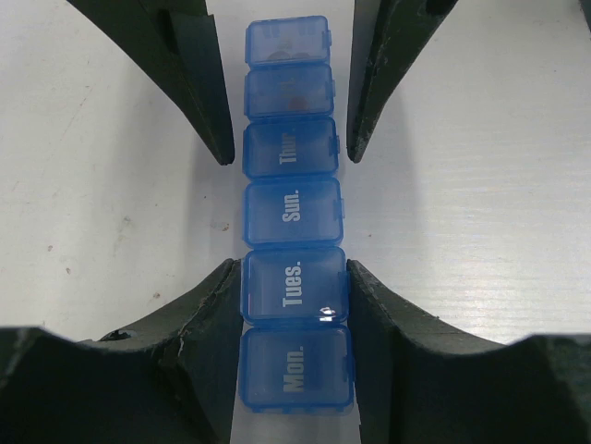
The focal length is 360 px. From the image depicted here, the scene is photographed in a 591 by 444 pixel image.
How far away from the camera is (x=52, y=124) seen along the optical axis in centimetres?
20.2

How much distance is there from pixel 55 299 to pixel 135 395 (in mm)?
141

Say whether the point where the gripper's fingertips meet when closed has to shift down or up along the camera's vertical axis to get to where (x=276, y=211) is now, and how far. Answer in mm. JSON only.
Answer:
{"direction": "up", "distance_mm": 24}

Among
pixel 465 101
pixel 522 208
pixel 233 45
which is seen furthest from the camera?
pixel 233 45

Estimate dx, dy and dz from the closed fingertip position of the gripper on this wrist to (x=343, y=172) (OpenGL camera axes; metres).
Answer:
(0.023, 0.043, -0.024)

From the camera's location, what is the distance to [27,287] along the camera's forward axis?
0.556ft

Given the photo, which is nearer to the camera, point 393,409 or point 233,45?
point 393,409

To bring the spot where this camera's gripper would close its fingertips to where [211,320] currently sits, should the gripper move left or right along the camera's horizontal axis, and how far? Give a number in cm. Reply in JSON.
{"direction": "left", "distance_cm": 2.1}

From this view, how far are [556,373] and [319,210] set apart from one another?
0.111m

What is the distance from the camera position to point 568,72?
0.179 meters

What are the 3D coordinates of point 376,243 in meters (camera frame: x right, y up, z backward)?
(0.035, -0.008, -0.160)

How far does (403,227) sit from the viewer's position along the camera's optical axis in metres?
0.161

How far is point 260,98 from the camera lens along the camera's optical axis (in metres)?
0.158

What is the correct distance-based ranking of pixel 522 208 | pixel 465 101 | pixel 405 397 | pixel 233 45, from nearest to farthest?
pixel 405 397
pixel 522 208
pixel 465 101
pixel 233 45

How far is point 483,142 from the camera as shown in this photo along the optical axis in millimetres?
171

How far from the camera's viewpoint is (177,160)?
18.5 cm

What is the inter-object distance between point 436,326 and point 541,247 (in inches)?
4.00

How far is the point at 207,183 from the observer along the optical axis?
0.179m

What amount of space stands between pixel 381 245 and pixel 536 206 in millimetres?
70

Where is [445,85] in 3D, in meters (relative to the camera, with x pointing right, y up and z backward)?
(0.077, 0.072, -0.184)

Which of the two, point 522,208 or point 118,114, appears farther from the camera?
point 118,114

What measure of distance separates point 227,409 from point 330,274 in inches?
2.19

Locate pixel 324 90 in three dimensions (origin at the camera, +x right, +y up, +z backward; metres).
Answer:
(0.012, 0.059, -0.156)

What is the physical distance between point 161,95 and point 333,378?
0.563 feet

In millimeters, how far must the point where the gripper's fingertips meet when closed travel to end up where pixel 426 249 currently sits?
57

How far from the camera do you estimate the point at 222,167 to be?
181mm
